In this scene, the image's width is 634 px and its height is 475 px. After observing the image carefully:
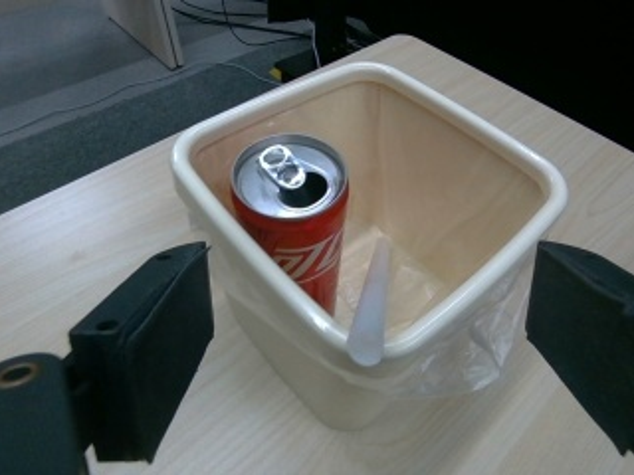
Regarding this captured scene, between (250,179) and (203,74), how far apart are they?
62.25 inches

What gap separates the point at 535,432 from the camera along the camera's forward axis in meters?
0.277

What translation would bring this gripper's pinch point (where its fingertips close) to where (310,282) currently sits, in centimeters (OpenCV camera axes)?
(-1.9, 1.6, 11.8)

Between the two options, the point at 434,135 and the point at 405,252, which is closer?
the point at 434,135

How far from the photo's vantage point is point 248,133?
0.804 feet

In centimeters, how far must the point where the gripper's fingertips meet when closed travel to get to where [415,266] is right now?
24.0

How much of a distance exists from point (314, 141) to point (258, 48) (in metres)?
1.696

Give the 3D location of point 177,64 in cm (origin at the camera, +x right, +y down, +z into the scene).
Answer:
(-52.1, -65.0, 163.4)

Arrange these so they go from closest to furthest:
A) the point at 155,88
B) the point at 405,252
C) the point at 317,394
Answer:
the point at 317,394 → the point at 405,252 → the point at 155,88

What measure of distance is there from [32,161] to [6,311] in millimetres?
1210

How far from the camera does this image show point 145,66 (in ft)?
5.385

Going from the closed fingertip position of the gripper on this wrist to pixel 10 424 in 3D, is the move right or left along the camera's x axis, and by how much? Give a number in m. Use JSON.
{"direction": "left", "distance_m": 0.052}

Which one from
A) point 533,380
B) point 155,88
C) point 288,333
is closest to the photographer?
point 288,333

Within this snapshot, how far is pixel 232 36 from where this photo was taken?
1789 millimetres

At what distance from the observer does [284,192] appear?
199mm

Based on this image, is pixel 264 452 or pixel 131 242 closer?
pixel 264 452

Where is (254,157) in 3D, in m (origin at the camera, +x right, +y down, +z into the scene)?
(-0.030, -0.039, 0.211)

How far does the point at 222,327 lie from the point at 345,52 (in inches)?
55.71

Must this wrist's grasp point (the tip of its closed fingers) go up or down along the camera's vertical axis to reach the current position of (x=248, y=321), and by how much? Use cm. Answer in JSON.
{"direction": "down", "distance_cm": 4.8}

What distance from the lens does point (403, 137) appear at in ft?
0.949

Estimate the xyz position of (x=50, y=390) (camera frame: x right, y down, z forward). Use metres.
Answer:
(-0.035, 0.020, 0.059)

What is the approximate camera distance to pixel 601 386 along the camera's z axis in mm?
72

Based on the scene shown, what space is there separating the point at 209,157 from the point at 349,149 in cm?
11.5

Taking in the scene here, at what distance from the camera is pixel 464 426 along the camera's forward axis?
0.917 feet

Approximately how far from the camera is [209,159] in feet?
0.764

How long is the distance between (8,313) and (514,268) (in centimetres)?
34.5

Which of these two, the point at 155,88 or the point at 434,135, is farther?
the point at 155,88
